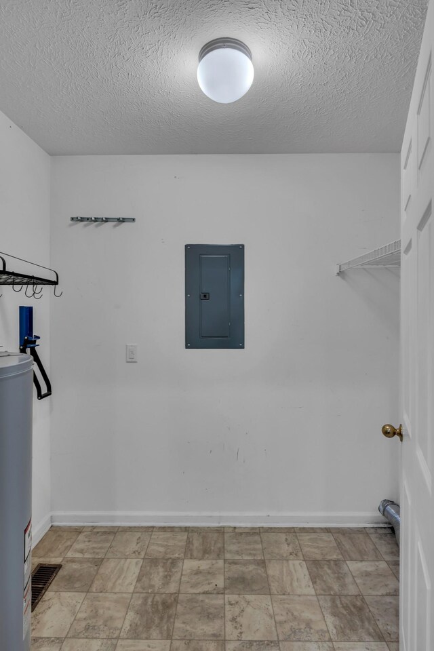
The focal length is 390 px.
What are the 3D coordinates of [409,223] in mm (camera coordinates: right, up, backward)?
(600, 317, -1223)

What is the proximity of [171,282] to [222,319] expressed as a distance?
40 cm

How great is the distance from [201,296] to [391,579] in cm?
182

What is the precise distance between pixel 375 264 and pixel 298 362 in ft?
2.45

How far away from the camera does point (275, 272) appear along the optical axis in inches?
97.5

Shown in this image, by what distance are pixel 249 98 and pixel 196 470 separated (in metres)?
2.11

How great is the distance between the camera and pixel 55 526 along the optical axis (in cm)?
248

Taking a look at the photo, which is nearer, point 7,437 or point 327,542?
point 7,437

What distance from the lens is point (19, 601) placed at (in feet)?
3.87

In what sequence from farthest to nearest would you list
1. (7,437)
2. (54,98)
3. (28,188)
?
(28,188) → (54,98) → (7,437)

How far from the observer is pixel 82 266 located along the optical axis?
249 cm

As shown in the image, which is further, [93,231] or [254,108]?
[93,231]

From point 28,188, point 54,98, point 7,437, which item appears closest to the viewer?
point 7,437

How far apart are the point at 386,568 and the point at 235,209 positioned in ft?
7.17

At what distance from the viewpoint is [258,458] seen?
2496 mm

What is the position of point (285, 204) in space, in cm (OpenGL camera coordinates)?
(43, 76, -247)

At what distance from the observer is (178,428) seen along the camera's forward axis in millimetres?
2502

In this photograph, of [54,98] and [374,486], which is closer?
[54,98]

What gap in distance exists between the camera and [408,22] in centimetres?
138

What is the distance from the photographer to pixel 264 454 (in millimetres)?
2498

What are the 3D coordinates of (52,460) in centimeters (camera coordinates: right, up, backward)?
(-105, -87, -252)

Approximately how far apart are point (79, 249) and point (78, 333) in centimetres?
53

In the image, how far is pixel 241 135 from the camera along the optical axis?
2.22m
